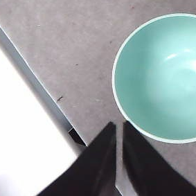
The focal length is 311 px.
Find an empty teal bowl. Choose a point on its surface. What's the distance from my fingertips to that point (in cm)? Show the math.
Where the fingertips would meet: at (120, 132), depth ~ 12.3 cm
Empty teal bowl: at (179, 78), depth ~ 32.8 cm
Forward = object depth - fingertip depth = 32.8 - 12.3 = 20.5 cm
Right of the fingertips ~ 6.4 cm
Down from the fingertips ~ -0.8 cm
Total distance = sqrt(forward**2 + right**2 + down**2) = sqrt(20.5**2 + 6.4**2 + (-0.8)**2) = 21.5 cm
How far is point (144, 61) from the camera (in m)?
0.33
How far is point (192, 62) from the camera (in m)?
0.33
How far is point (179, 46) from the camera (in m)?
0.33
